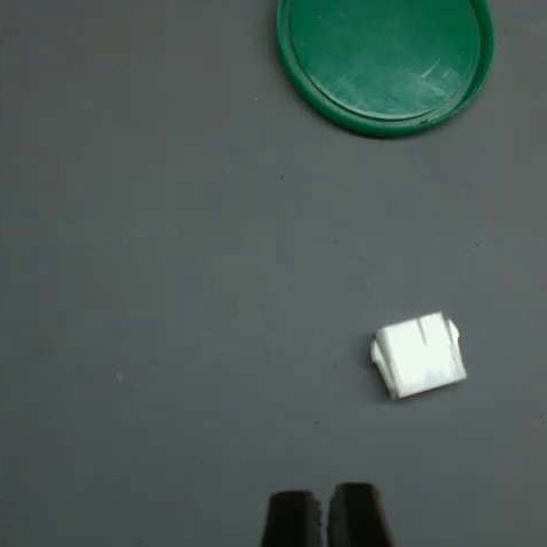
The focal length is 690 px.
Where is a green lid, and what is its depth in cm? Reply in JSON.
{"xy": [385, 57], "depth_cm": 27.7}
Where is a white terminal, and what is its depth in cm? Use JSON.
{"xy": [419, 357], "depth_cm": 23.9}
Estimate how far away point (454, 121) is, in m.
0.279
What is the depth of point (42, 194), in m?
0.247
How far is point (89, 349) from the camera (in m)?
0.235
